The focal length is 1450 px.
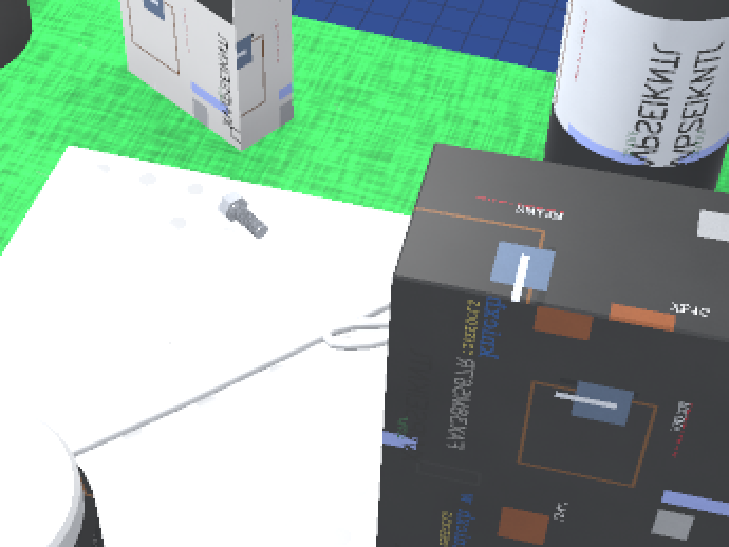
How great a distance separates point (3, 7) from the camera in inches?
30.31

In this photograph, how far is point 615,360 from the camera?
41.2cm

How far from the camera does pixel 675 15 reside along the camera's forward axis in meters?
0.627

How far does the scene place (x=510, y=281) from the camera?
0.408 m

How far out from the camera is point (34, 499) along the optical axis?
478 millimetres

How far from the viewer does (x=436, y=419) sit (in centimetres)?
45.0
